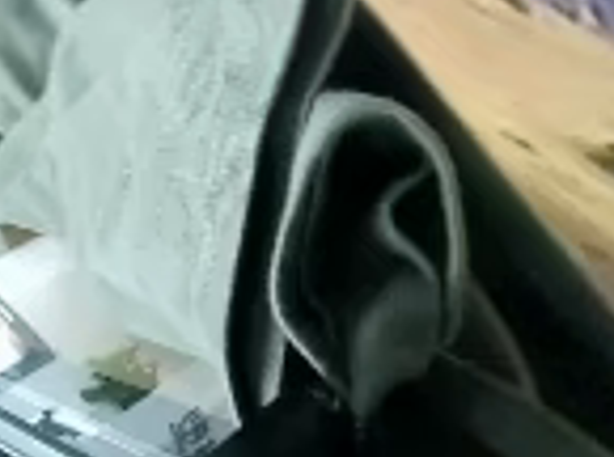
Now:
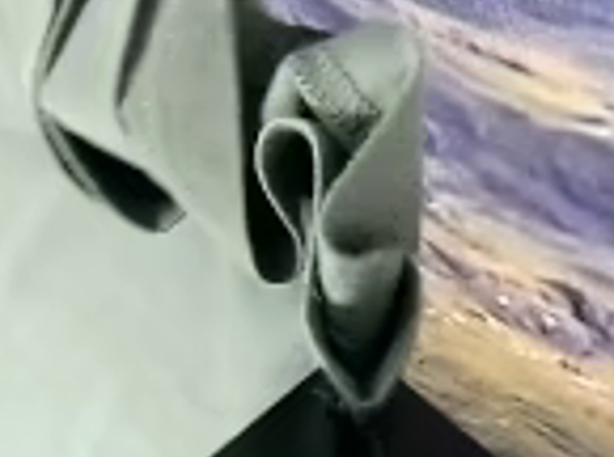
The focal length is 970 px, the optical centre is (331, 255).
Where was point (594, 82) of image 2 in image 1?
out of view
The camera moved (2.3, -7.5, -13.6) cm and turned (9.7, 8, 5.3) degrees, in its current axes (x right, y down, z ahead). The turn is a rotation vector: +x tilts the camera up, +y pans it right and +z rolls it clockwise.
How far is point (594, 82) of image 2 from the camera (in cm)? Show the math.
Same point in image 1: out of view, so can't triangulate
Estimated depth ~ 23.6 cm
